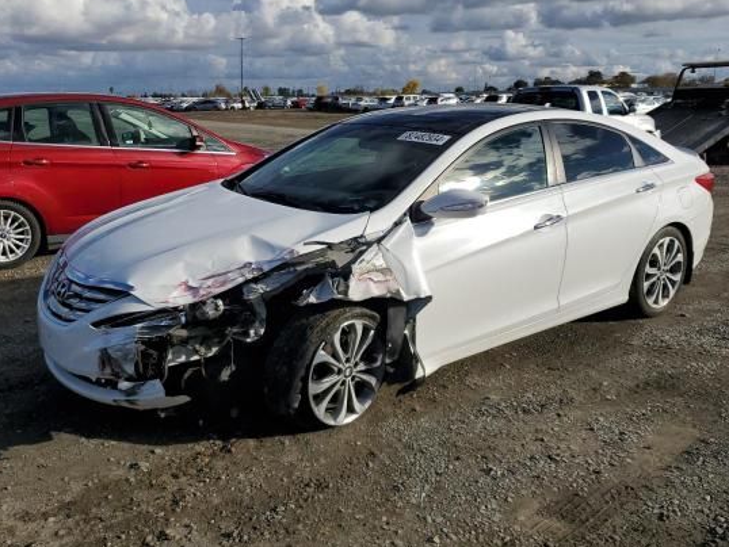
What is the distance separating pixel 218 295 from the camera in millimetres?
3658

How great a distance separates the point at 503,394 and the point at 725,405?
4.04 ft

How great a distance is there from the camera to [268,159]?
5.34 metres

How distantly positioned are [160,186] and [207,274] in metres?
4.63

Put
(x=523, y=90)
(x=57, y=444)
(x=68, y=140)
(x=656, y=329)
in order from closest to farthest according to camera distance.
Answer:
(x=57, y=444) → (x=656, y=329) → (x=68, y=140) → (x=523, y=90)

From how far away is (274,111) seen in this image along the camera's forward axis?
71.8 m

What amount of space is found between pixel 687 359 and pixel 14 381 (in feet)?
13.8

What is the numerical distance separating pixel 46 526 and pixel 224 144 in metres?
5.89

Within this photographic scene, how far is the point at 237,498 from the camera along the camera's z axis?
132 inches

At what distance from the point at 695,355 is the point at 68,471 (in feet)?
12.8

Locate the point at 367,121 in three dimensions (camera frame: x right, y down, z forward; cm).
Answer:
(2, -104, 524)

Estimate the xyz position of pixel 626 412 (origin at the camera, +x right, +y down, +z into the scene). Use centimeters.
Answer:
(145, 77, 423)

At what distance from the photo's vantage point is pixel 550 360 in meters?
4.96

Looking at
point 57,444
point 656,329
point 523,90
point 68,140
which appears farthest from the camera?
point 523,90

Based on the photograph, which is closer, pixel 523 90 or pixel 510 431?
pixel 510 431

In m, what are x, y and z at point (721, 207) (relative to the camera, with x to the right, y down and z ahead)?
(5.09, -0.94, 10.98)

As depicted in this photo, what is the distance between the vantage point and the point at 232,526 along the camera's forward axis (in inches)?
124

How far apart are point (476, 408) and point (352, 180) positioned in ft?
4.86

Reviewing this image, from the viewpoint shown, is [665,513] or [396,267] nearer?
[665,513]

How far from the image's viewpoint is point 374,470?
141 inches

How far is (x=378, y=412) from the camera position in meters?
4.19

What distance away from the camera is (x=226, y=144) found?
27.9 feet

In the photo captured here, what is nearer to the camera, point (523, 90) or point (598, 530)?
point (598, 530)
